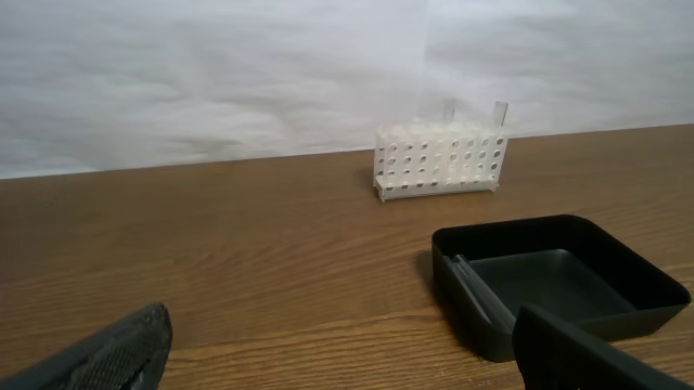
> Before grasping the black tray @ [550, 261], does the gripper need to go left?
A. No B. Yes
A.
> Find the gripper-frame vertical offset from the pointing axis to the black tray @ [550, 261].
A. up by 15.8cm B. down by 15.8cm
B.
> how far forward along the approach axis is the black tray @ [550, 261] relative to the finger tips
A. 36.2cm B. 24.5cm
B.
